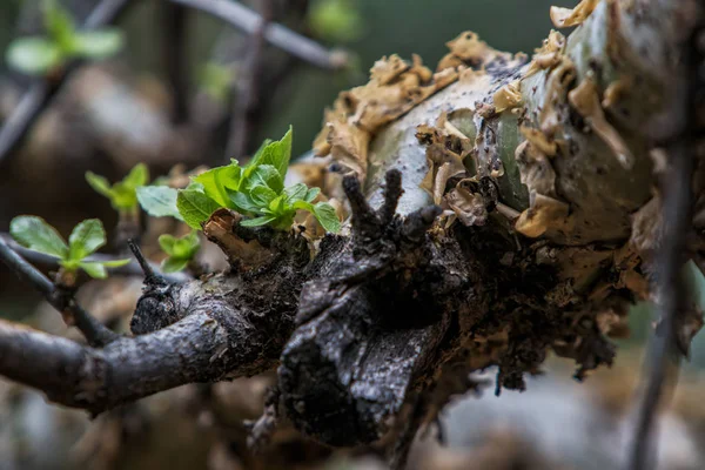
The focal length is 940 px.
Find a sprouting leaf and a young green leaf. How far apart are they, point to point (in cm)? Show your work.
Sprouting leaf: pixel (59, 247), depth ≈ 21.1 cm
Young green leaf: pixel (121, 188), depth ≈ 28.7 cm
Offset across the image ≈ 1.8 cm
Depth offset = 28.7 − 21.1 = 7.6 cm
Straight-line distance = √(offset across the image² + depth offset²) = √(1.8² + 7.6²) = 7.8 cm
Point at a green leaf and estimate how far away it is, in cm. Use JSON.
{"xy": [38, 236], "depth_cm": 21.2}
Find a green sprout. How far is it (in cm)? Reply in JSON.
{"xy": [243, 193], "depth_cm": 20.9}
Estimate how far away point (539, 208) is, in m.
0.200
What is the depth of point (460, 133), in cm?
21.8
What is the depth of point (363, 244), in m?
0.198
